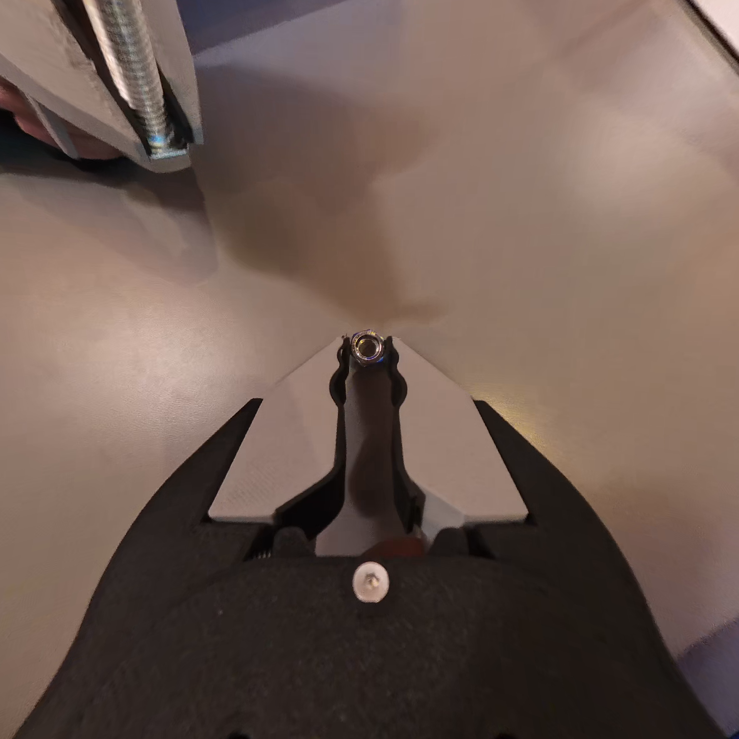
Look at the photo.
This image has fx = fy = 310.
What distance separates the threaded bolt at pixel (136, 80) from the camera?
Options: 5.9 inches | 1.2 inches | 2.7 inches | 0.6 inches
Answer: 2.7 inches
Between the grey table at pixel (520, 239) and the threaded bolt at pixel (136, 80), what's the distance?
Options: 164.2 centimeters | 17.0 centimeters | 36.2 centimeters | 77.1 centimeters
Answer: 17.0 centimeters
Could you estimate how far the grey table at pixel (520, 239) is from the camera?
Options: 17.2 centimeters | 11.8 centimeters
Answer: 17.2 centimeters
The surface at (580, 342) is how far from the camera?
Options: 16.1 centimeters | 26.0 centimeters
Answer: 16.1 centimeters
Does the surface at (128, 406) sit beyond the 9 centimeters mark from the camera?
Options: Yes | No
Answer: Yes
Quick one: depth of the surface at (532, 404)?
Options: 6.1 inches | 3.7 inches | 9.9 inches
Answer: 6.1 inches
